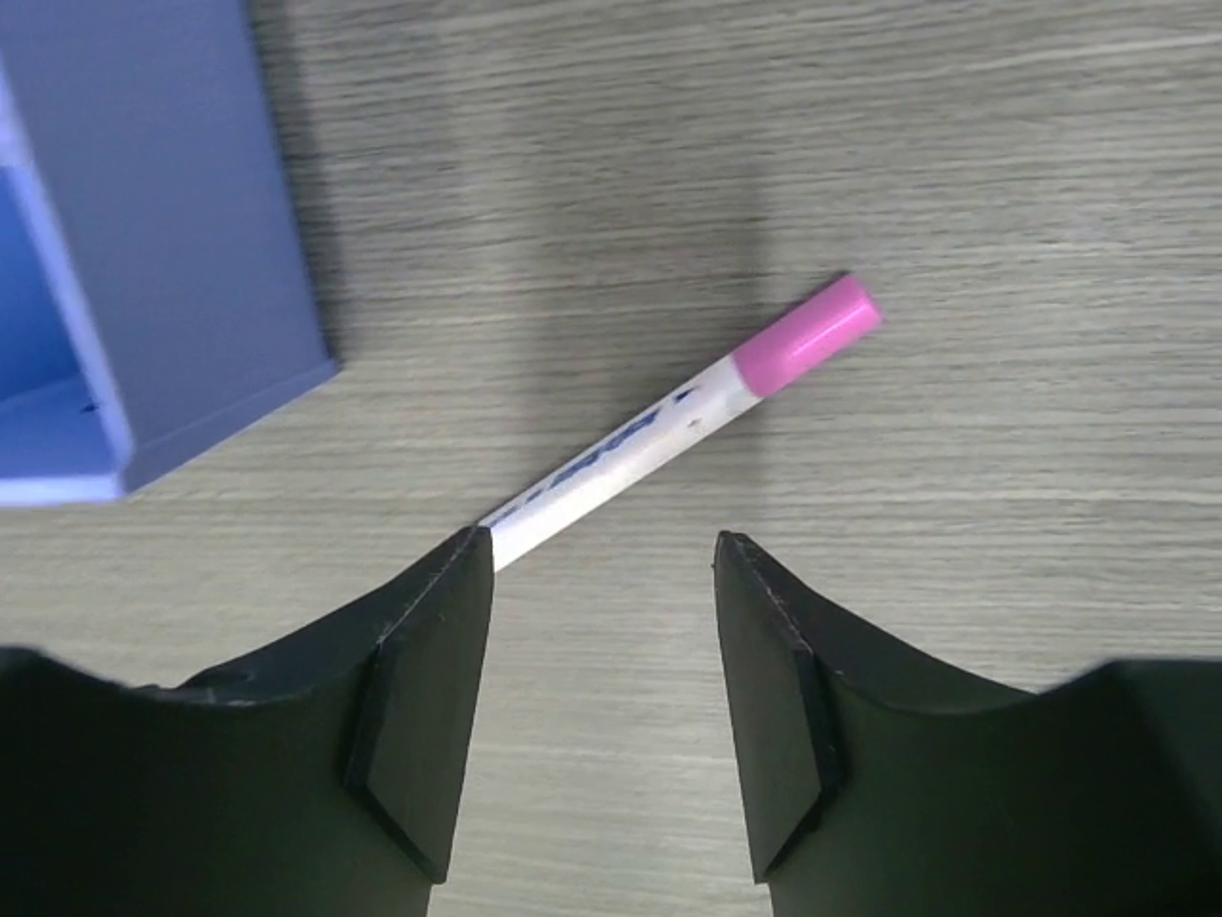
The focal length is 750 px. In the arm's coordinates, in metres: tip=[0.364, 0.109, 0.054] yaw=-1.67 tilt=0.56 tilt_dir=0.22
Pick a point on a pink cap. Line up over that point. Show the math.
Pink cap: pixel (842, 314)
Going straight down, the gripper lands at: (627, 490)
Error right in the image ≈ 0.044 m
Error up in the image ≈ 0.045 m
Image right, in the arm's axes = (cos(yaw), sin(yaw)) = (cos(-1.67), sin(-1.67)) = (-0.099, -0.995)
Image up, in the arm's axes = (-sin(yaw), cos(yaw)) = (0.995, -0.099)
Move = error right · image right + error up · image up = 0.044 · (-0.099, -0.995) + 0.045 · (0.995, -0.099) = (0.040, -0.048) m
Goal = tip + move = (0.364, 0.109) + (0.040, -0.048) = (0.404, 0.061) m
Distance to move = √(0.040² + (-0.048)²) = 0.062 m
Lined up before moving (within 0.02 m)? 0.062 ≥ 0.02, so no
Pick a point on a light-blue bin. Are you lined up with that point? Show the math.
Light-blue bin: pixel (159, 316)
Going straight down, the gripper lands at: (627, 490)
Error right in the image ≈ -0.074 m
Error up in the image ≈ 0.047 m
Image right, in the arm's axes = (cos(yaw), sin(yaw)) = (cos(-1.67), sin(-1.67)) = (-0.099, -0.995)
Image up, in the arm's axes = (-sin(yaw), cos(yaw)) = (0.995, -0.099)
Move = error right · image right + error up · image up = -0.074 · (-0.099, -0.995) + 0.047 · (0.995, -0.099) = (0.054, 0.069) m
Goal = tip + move = (0.364, 0.109) + (0.054, 0.069) = (0.418, 0.178) m
Distance to move = √(0.054² + 0.069²) = 0.088 m
Lined up (within 0.02 m)? 0.088 ≥ 0.02, so no
